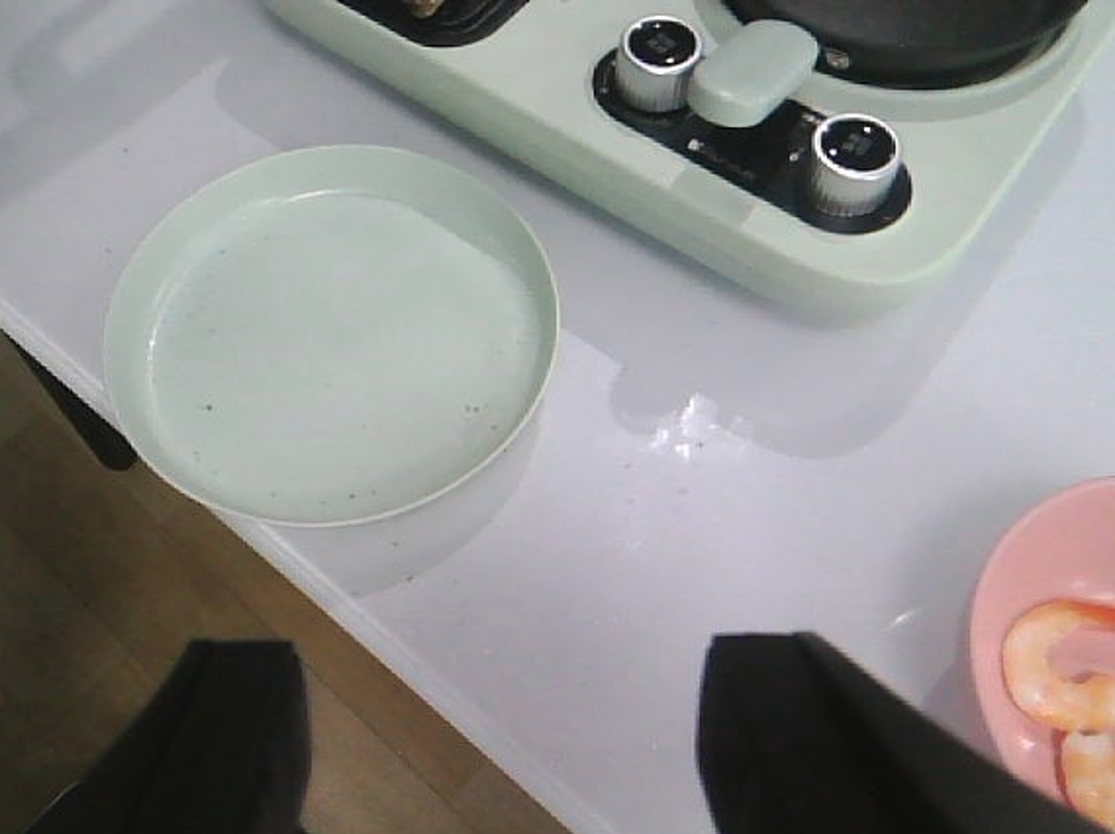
The width across the plate located at <334, 327> works out to 18.4 cm.
